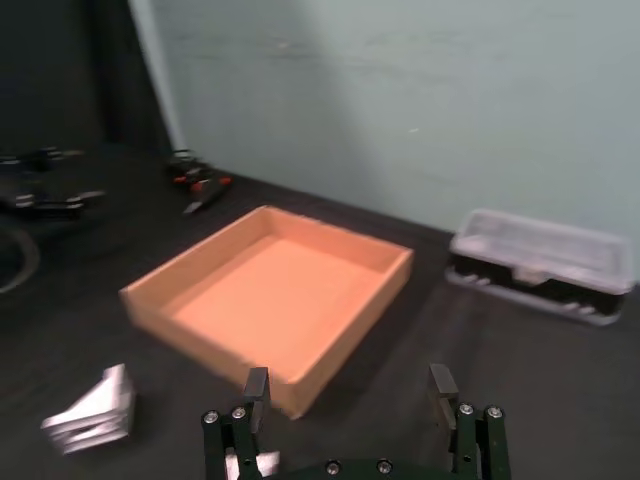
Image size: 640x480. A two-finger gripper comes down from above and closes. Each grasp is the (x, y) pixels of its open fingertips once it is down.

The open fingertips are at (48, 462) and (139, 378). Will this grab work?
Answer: Yes

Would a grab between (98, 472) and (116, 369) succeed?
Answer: Yes

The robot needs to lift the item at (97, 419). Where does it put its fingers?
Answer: [[56, 477], [145, 373]]

